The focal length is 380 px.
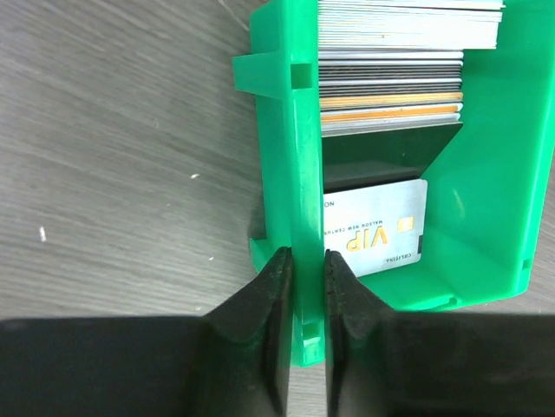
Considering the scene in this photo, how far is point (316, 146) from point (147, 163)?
9.2 centimetres

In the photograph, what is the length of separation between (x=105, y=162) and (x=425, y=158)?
0.157 metres

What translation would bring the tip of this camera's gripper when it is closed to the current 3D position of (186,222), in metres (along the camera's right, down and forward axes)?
(-0.056, -0.012, 0.042)

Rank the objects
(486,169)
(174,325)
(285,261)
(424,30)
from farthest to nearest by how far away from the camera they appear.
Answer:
(486,169) → (424,30) → (285,261) → (174,325)

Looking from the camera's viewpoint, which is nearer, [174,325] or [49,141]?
[174,325]

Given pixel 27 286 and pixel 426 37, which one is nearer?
pixel 426 37

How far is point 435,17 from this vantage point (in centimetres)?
14.9

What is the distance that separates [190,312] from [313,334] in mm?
93

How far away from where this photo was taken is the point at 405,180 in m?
0.204

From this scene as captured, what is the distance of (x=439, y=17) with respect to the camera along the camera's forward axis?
14.9 centimetres

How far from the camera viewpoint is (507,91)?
155 mm

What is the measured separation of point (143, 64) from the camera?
0.536 feet

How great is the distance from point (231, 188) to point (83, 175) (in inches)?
2.57

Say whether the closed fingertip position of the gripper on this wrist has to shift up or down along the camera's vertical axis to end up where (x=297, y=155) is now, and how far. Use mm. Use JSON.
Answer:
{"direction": "up", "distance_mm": 35}

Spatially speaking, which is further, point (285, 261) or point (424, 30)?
point (424, 30)

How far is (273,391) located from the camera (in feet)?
0.247

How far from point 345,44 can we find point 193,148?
0.083 metres

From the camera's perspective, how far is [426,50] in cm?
16.3

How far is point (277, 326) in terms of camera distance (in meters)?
0.084

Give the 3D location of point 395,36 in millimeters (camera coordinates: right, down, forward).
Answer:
(50, -73, 154)

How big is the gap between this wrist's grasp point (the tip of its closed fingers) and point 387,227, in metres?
0.078

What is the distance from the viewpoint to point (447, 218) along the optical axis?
20.2cm

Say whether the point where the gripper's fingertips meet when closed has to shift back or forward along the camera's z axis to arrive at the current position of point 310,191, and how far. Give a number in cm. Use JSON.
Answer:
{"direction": "back", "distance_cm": 2.7}

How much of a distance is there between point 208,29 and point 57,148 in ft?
0.266

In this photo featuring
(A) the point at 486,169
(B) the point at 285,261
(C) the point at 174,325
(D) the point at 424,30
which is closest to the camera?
(C) the point at 174,325

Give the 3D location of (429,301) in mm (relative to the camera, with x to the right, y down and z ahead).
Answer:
(85, 51, 200)

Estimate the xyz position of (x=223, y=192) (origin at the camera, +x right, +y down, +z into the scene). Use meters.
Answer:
(-0.027, -0.008, 0.192)
